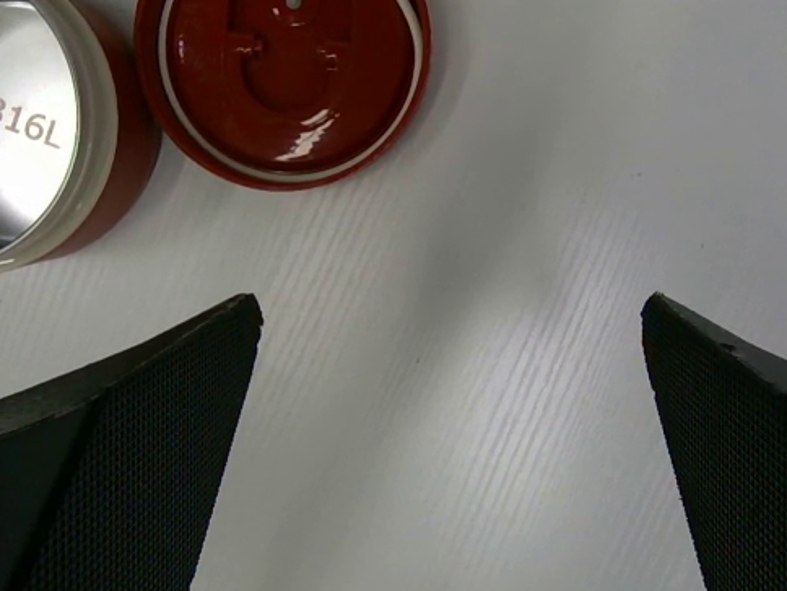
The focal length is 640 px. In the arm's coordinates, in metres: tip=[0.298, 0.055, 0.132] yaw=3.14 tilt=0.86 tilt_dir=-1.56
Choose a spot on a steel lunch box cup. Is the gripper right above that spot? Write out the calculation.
Steel lunch box cup: pixel (51, 140)
Spot straight below the gripper: (451, 262)
Offset right in the image ≈ -0.165 m
Offset up in the image ≈ 0.050 m
Image right, in the arm's axes = (cos(yaw), sin(yaw)) = (cos(3.14), sin(3.14)) = (-1.000, 0.002)
Image up, in the arm's axes = (-sin(yaw), cos(yaw)) = (-0.002, -1.000)
Move = offset right × image right + offset up × image up = -0.165 × (-1.000, 0.002) + 0.050 × (-0.002, -1.000) = (0.165, -0.050) m
New position = tip + move = (0.298, 0.055) + (0.165, -0.050) = (0.463, 0.005) m
Distance to move = √(0.165² + (-0.050)²) = 0.172 m
Lined up (within 0.02 m)? 0.172 ≥ 0.02, so no
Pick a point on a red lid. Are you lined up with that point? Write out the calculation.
Red lid: pixel (283, 13)
Spot straight below the gripper: (451, 262)
Offset right in the image ≈ -0.067 m
Offset up in the image ≈ 0.100 m
Image right, in the arm's axes = (cos(yaw), sin(yaw)) = (cos(3.14), sin(3.14)) = (-1.000, 0.002)
Image up, in the arm's axes = (-sin(yaw), cos(yaw)) = (-0.002, -1.000)
Move = offset right × image right + offset up × image up = -0.067 × (-1.000, 0.002) + 0.100 × (-0.002, -1.000) = (0.067, -0.100) m
New position = tip + move = (0.298, 0.055) + (0.067, -0.100) = (0.365, -0.045) m
Distance to move = √(0.067² + (-0.100)²) = 0.120 m
Lined up (within 0.02 m)? 0.120 ≥ 0.02, so no
